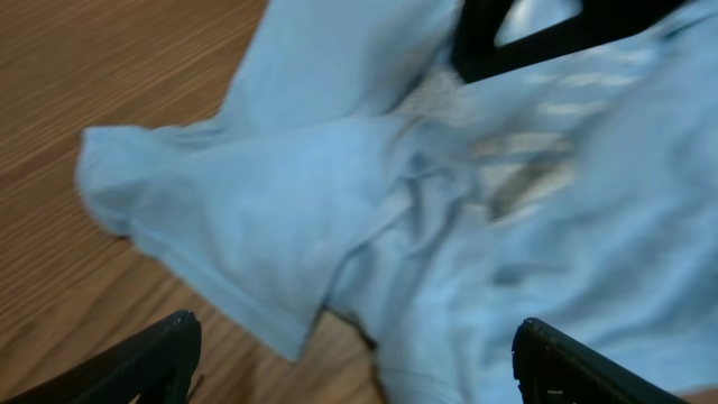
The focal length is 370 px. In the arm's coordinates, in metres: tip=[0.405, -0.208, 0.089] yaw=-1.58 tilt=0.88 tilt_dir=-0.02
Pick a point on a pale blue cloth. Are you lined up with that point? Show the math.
Pale blue cloth: at (454, 209)
Spot straight below the gripper: (355, 349)
Gap right in the image ≈ 0.055 m
Gap up in the image ≈ 0.074 m
Image right, in the arm's axes = (cos(yaw), sin(yaw)) = (cos(-1.58), sin(-1.58)) = (-0.009, -1.000)
Image up, in the arm's axes = (-sin(yaw), cos(yaw)) = (1.000, -0.009)
Move = gap right * image right + gap up * image up = 0.055 * (-0.009, -1.000) + 0.074 * (1.000, -0.009) = (0.074, -0.056) m
Target = tip + move = (0.405, -0.208) + (0.074, -0.056) = (0.479, -0.264) m
Distance to move = sqrt(0.074^2 + (-0.056)^2) = 0.093 m
Lined up (within 0.02 m)? 0.093 >= 0.02, so no
